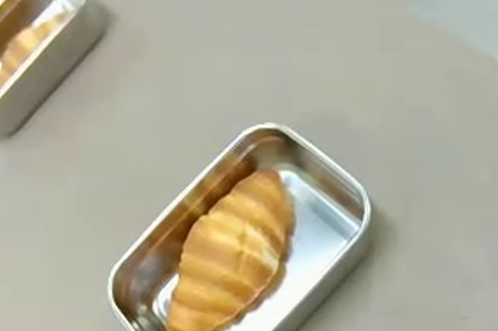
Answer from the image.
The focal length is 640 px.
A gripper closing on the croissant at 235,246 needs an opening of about seventy-three millimetres.
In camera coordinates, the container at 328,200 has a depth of four hundred eighty-six millimetres.
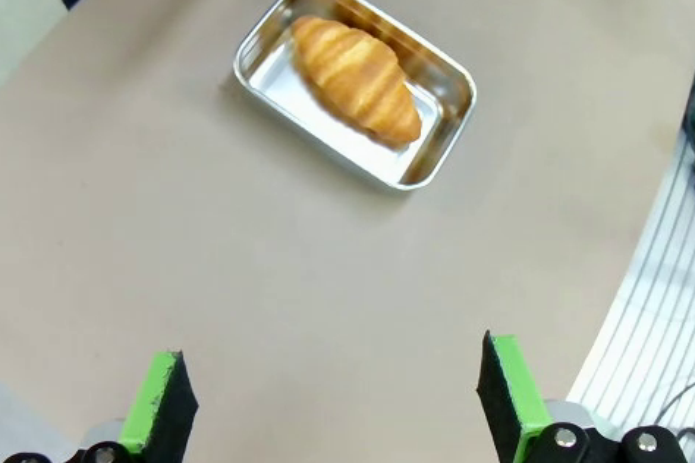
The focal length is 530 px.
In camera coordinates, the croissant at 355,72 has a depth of four hundred thirty-five millimetres.
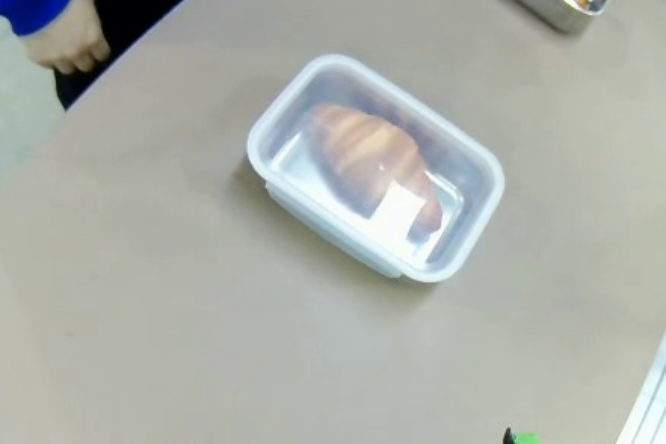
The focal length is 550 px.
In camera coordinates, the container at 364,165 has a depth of four hundred thirty-eight millimetres.
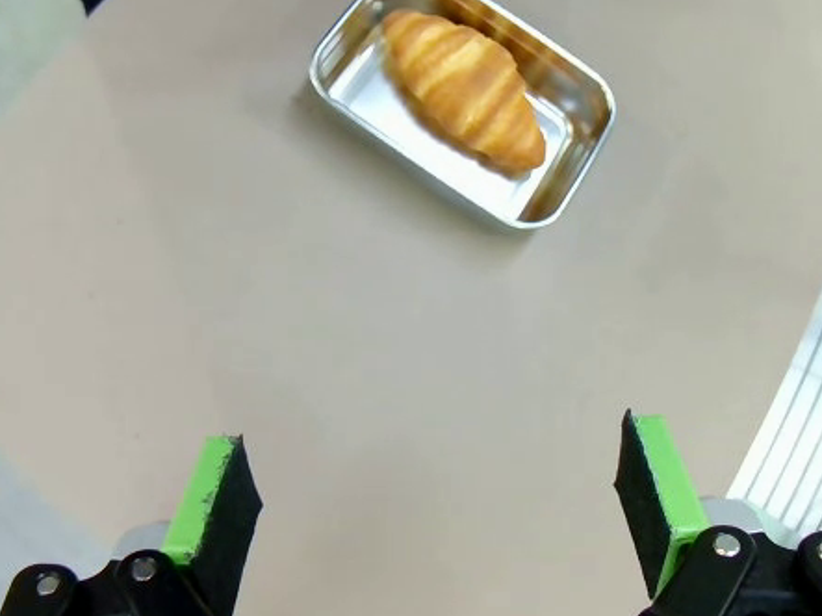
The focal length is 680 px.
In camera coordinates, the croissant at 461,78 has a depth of four hundred thirty-six millimetres.
